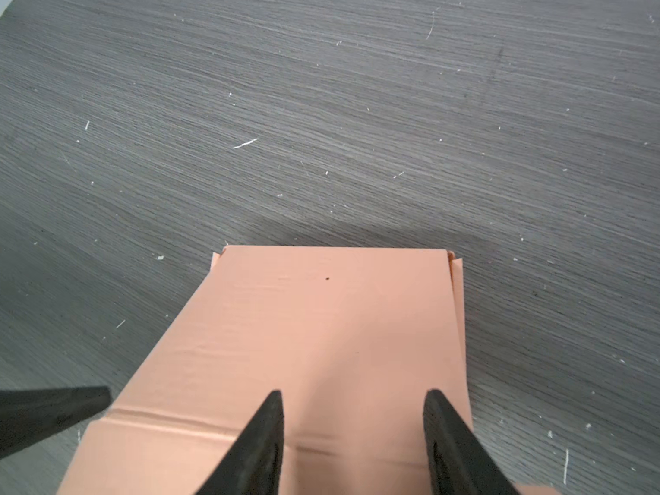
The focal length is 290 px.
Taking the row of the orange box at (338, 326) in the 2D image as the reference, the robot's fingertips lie below it.
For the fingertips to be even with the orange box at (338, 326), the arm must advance 4.2 cm.
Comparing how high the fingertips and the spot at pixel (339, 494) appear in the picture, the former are higher.
